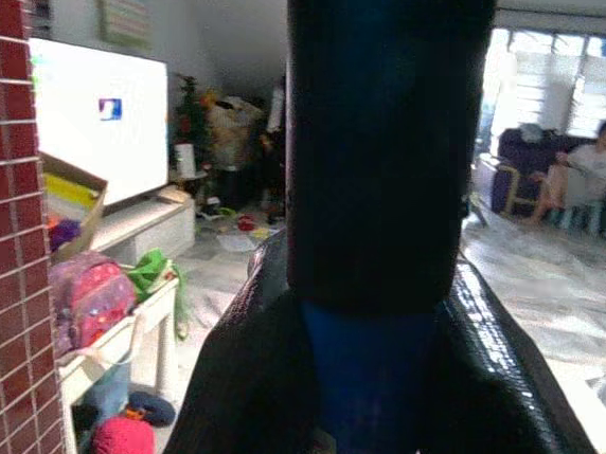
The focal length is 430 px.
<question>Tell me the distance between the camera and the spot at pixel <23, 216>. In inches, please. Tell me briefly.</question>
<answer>Roughly 24.1 inches.</answer>
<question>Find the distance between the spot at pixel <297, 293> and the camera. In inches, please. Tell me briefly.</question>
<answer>Looks like 2.5 inches.</answer>
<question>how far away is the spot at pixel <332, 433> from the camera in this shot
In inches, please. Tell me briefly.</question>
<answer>2.6 inches from the camera.</answer>
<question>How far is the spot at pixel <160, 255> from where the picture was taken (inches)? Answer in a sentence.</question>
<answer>It's roughly 50.3 inches from the lens.</answer>
